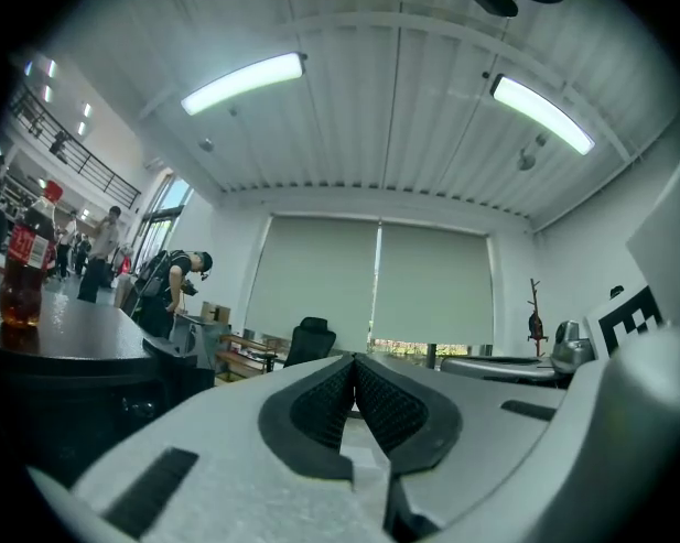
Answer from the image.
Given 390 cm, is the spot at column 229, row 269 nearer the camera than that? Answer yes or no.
Yes.

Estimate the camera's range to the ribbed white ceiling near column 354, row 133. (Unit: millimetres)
~1414 mm.

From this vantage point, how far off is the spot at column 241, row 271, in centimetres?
~217.0 cm.

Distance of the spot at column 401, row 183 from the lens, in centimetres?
~197.2 cm.

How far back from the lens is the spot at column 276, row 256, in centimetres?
~233.8 cm.

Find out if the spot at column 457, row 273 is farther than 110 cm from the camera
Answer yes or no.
Yes.

